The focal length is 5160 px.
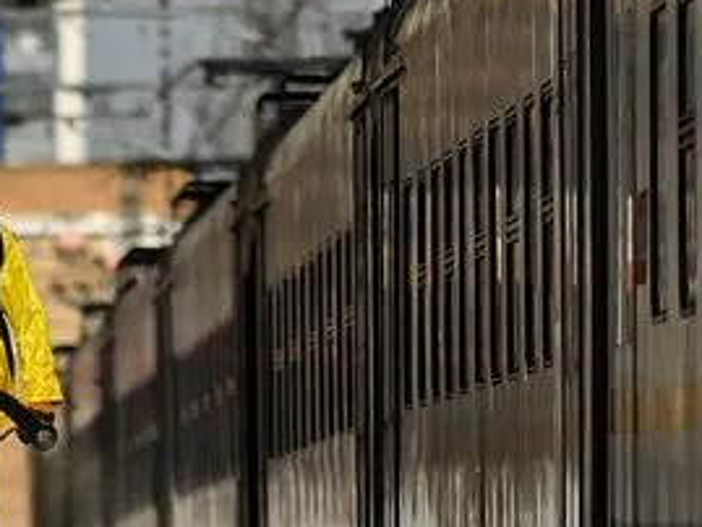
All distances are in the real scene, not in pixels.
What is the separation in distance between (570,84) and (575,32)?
180 mm

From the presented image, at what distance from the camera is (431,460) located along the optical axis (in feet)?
60.3

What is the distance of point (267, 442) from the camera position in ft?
87.1

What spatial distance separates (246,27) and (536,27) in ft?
159

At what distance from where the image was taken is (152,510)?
119 feet

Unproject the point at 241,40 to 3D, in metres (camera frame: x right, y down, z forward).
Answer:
(-1.28, -2.61, 60.40)

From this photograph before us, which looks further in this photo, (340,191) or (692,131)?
(340,191)

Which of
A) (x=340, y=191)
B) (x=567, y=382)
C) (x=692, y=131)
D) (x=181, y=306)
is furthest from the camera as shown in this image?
(x=181, y=306)

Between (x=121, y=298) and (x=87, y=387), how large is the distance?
6.33m

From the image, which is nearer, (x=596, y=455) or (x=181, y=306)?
(x=596, y=455)

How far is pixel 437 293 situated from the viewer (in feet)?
59.7

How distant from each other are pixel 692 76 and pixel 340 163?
1005 centimetres

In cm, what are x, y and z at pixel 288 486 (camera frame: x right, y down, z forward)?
(-30, 108, 2499)

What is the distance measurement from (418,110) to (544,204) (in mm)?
3808

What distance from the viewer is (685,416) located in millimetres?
12329

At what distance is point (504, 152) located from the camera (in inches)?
633

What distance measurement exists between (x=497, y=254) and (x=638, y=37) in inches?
124

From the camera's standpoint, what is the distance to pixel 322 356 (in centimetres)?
2313

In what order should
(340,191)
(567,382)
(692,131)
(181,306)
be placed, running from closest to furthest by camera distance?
(692,131) < (567,382) < (340,191) < (181,306)

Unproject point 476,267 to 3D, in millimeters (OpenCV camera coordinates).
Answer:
(410, 13, 16900)

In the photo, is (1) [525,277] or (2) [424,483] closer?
(1) [525,277]

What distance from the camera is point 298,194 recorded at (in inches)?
970

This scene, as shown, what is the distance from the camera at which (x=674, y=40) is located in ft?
40.9
